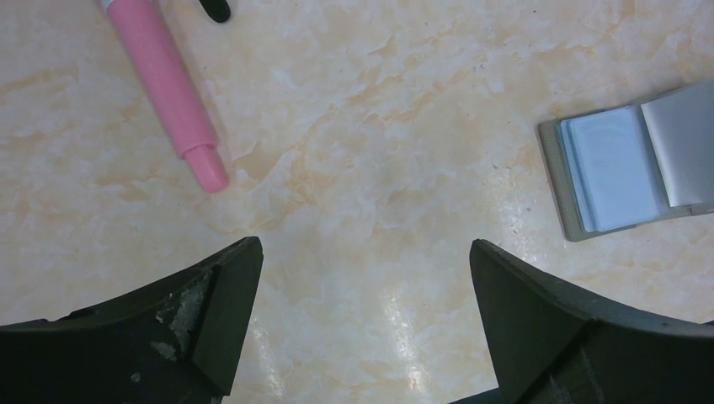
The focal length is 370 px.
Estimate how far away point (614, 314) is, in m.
0.073
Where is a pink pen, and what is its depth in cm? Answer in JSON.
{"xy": [145, 35], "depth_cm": 28.8}
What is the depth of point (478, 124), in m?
0.313
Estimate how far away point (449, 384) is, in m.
0.302
